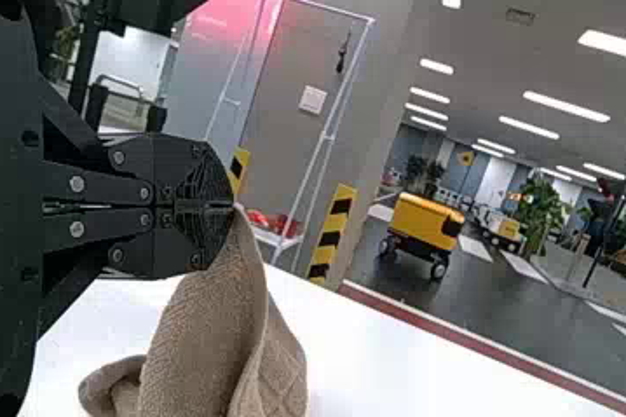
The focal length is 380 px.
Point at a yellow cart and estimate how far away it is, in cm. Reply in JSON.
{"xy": [424, 229], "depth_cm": 392.8}
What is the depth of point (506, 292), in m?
4.540
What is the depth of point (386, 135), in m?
2.348
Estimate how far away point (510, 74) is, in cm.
519.0
